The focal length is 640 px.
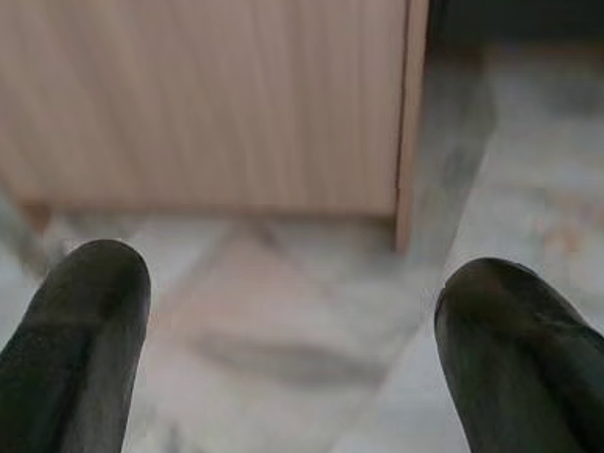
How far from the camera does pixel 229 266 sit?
915 mm

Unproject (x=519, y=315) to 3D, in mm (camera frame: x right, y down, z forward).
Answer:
(28, 11, 83)

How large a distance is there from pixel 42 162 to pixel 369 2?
0.496m

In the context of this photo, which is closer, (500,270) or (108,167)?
(500,270)

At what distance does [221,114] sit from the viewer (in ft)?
2.374

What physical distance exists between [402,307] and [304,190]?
20.7 cm

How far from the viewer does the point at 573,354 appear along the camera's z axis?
0.238ft

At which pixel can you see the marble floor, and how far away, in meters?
[263, 357], 0.828 meters

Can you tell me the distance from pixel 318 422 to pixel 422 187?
0.397 meters

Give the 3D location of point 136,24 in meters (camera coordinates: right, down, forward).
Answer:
(-0.167, -0.203, 0.631)

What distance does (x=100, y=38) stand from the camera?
651 mm

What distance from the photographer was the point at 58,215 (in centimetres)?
100.5

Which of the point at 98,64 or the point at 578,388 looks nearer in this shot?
the point at 578,388

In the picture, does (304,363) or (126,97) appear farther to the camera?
(304,363)

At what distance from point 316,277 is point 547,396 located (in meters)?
0.824

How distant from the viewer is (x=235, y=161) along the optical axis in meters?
0.787

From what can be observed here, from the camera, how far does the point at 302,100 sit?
2.271 ft

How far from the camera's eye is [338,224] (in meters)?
0.947
